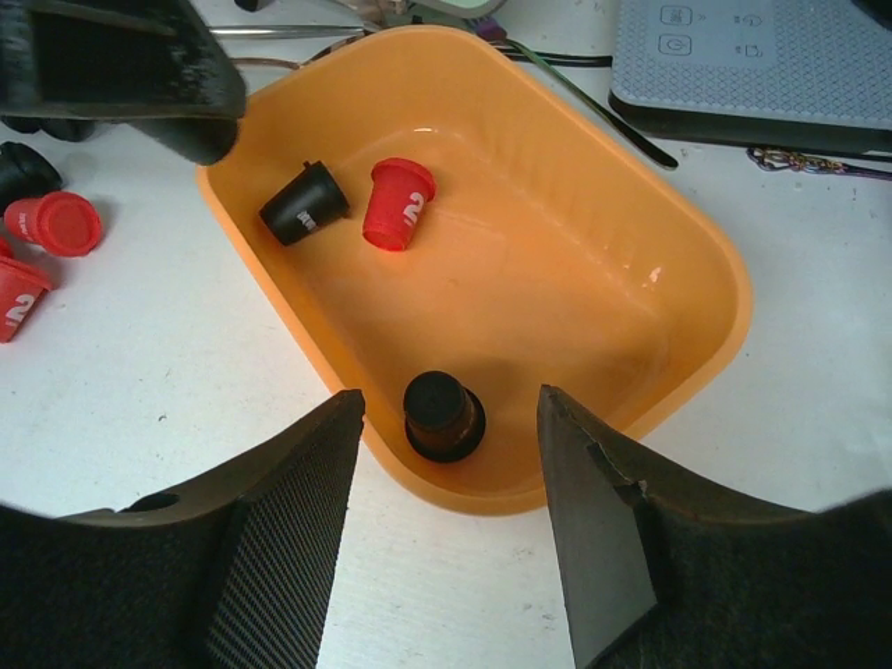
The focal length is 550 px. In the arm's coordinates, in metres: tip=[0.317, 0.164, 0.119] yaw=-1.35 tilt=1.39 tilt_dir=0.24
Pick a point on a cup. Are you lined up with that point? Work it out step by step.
Cup: pixel (404, 187)
Going straight down, the gripper lands at: (459, 496)
Error right in the image ~ -0.025 m
Error up in the image ~ 0.151 m
Image right, in the arm's axes = (cos(yaw), sin(yaw)) = (cos(-1.35), sin(-1.35)) = (0.219, -0.976)
Image up, in the arm's axes = (-sin(yaw), cos(yaw)) = (0.976, 0.219)
Move = error right * image right + error up * image up = -0.025 * (0.219, -0.976) + 0.151 * (0.976, 0.219) = (0.142, 0.057) m
New position = tip + move = (0.317, 0.164) + (0.142, 0.057) = (0.459, 0.221) m
Length of the move = sqrt(0.142**2 + 0.057**2) = 0.153 m
Lined up (within 0.02 m)? 0.153 >= 0.02, so no
